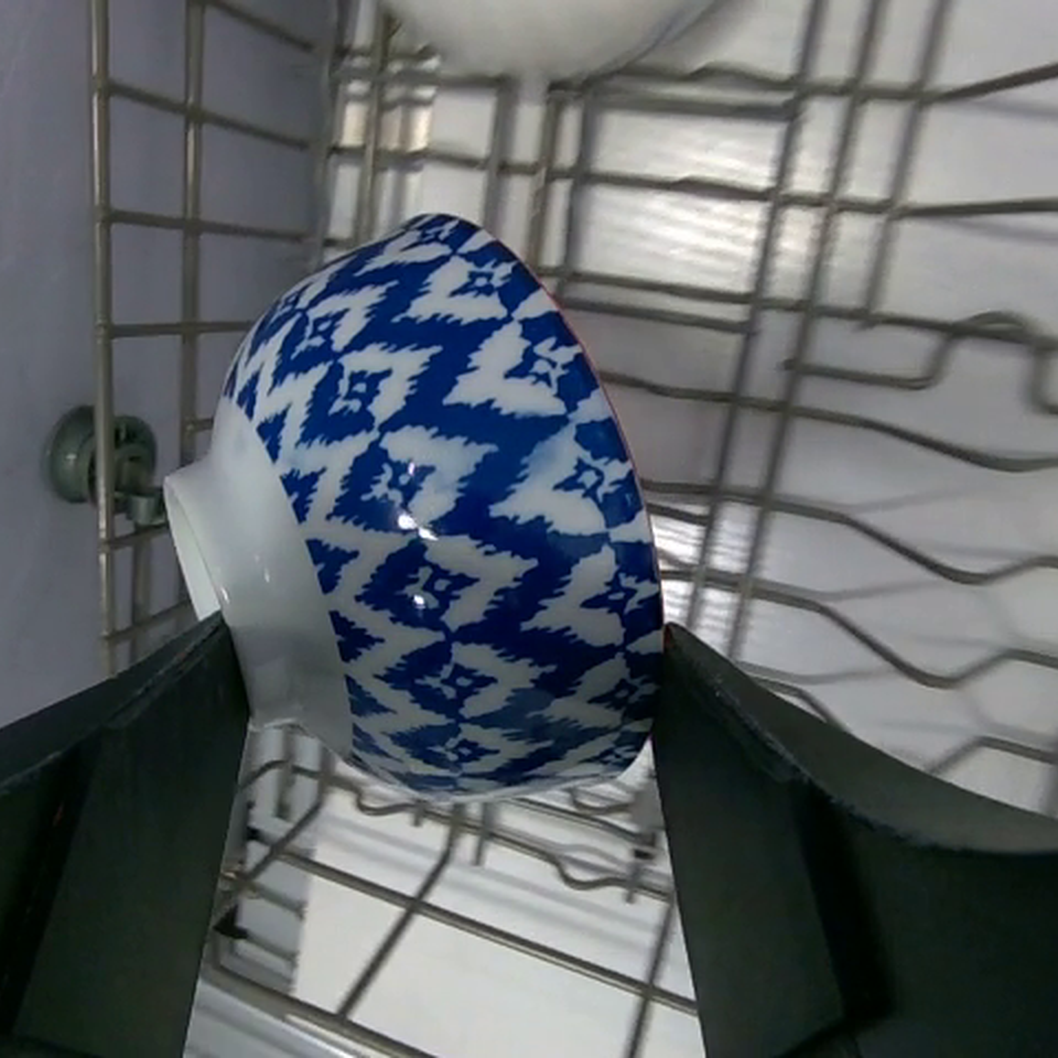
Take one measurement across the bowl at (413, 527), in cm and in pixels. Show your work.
Real size: about 6.8 cm
Edges: (231, 628), (625, 446)
Size in the image = sqrt((625 - 231)^2 + (628 - 446)^2) = 434 px
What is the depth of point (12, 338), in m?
0.218
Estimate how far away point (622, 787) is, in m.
0.302
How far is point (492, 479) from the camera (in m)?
0.117
